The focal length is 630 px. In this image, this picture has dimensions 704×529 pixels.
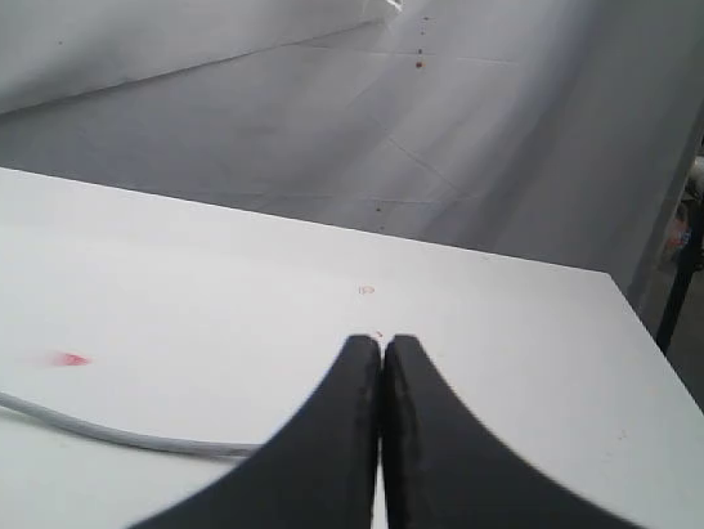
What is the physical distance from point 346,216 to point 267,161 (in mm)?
171

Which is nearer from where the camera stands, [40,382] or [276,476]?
[276,476]

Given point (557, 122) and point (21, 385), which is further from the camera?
point (557, 122)

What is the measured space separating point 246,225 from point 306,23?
44.4cm

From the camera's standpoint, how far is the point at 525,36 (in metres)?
0.993

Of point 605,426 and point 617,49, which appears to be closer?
point 605,426

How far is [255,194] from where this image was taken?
1.085m

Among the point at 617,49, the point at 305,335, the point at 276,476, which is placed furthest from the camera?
the point at 617,49

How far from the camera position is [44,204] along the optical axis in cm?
62.1

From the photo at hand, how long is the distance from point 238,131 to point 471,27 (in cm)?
40.7

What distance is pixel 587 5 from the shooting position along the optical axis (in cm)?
98.2

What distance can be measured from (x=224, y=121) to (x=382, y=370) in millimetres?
975

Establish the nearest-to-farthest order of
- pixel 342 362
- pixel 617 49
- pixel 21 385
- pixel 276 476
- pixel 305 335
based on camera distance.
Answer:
pixel 276 476
pixel 342 362
pixel 21 385
pixel 305 335
pixel 617 49

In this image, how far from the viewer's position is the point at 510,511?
0.061 meters

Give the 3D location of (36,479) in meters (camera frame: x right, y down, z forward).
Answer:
(-0.168, 0.114, 0.353)

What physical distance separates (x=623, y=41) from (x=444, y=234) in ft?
1.422

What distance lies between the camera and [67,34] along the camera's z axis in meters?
0.952

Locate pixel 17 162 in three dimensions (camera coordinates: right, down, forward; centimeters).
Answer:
(-54.1, -16.5, 104.8)

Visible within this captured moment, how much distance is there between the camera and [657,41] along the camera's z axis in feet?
3.305

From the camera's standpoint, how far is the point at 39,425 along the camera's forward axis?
387 millimetres

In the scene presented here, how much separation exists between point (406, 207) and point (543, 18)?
38.1 cm

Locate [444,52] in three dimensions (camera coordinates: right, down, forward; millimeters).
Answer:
(147, -338, 992)

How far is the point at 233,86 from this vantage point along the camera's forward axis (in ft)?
3.270
